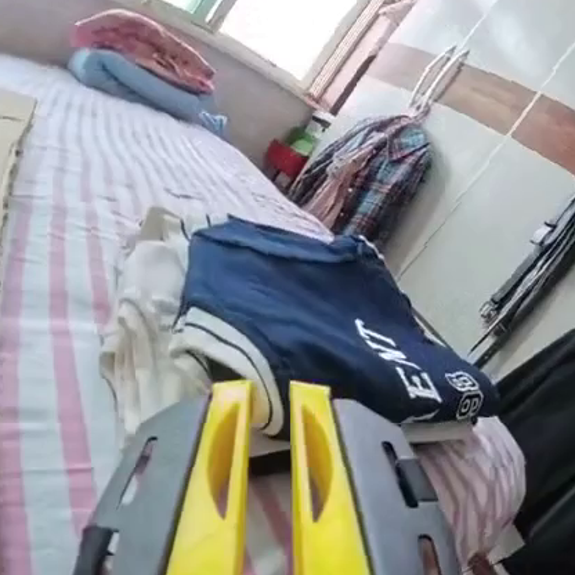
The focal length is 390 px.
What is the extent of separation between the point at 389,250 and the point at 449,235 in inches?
13.20

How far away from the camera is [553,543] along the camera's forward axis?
3.092ft

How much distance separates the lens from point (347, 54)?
2.79 metres

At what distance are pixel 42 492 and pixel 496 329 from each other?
1660mm

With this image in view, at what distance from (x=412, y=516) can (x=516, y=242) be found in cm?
177.7

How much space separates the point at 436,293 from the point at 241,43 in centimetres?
209.9

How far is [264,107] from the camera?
8.692 ft

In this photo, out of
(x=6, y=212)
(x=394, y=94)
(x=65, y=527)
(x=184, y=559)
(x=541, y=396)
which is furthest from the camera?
(x=394, y=94)

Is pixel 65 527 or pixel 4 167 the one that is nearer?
pixel 65 527

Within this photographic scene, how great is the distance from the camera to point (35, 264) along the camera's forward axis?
0.26 m

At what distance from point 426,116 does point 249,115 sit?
1185 mm

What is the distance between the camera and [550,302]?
1378 mm

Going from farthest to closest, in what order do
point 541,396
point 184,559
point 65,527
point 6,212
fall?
point 541,396 → point 6,212 → point 65,527 → point 184,559

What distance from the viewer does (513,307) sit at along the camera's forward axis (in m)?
1.45

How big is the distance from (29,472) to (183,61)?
2.08 meters

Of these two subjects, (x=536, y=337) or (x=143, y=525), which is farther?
(x=536, y=337)

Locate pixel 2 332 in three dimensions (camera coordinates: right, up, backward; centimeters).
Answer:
(-16.7, -1.7, -19.2)

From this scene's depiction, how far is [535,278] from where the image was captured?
4.593 feet

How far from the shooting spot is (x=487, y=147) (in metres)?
1.73

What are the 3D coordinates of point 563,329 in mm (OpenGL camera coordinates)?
(1076, -102, -1313)

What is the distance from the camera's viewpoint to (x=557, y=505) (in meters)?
1.00

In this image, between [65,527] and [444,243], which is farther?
[444,243]

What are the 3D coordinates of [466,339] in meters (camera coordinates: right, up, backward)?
(0.785, -0.195, -1.603)
